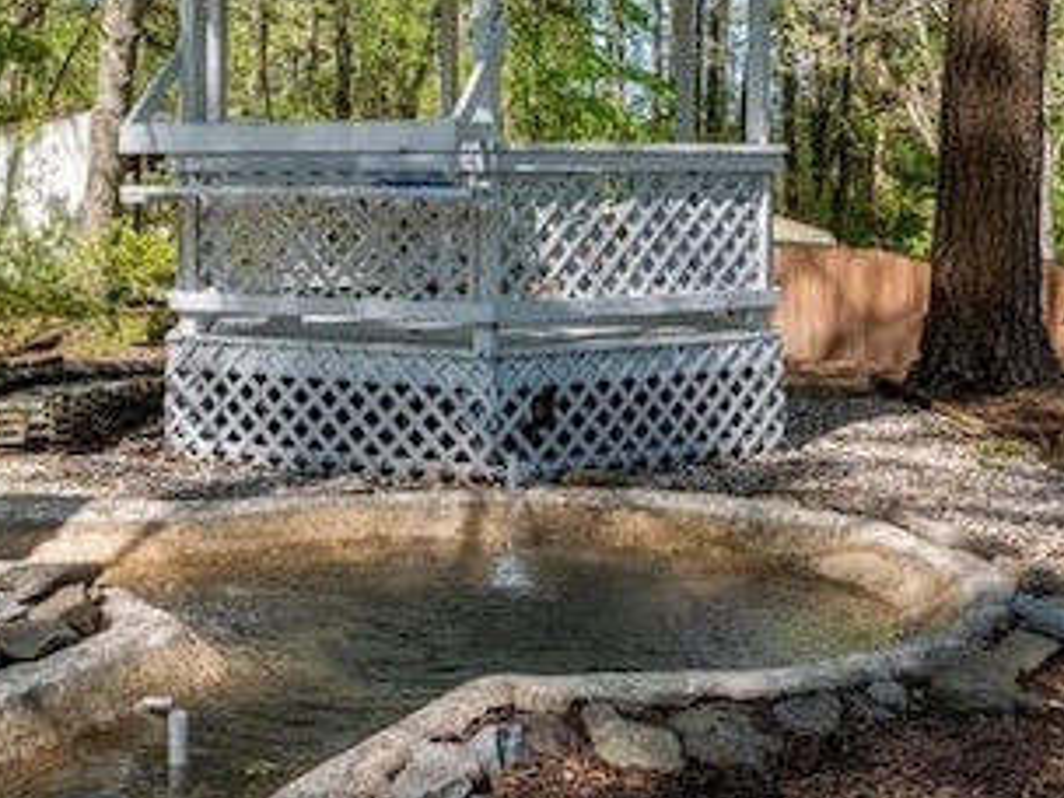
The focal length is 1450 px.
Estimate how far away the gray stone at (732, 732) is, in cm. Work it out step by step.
Endpoints: (680, 741), (782, 741)
Actual span ≈ 22.6 cm
Span in the image = 782 − 680 = 102 px
Depth = focal length × actual span / span in the image = 1450 × 22.6 / 102 = 321.3 cm
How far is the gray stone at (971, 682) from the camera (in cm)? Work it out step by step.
Endpoints: (927, 695), (1028, 696)
Actual span ≈ 24.9 cm
Span in the image = √((1028 − 927)² + (696 − 695)²) = 101 px
Depth = focal length × actual span / span in the image = 1450 × 24.9 / 101 = 357.5 cm
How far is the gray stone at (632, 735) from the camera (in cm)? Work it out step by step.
Endpoints: (579, 719), (686, 760)
Actual span ≈ 24.9 cm
Span in the image = √((686 − 579)² + (760 − 719)²) = 115 px
Depth = focal length × actual span / span in the image = 1450 × 24.9 / 115 = 314.0 cm
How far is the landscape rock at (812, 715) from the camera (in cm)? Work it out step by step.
Endpoints: (773, 717), (843, 707)
Actual span ≈ 16.5 cm
Span in the image = √((843 − 773)² + (717 − 707)²) = 71 px
Depth = focal length × actual span / span in the image = 1450 × 16.5 / 71 = 337.0 cm
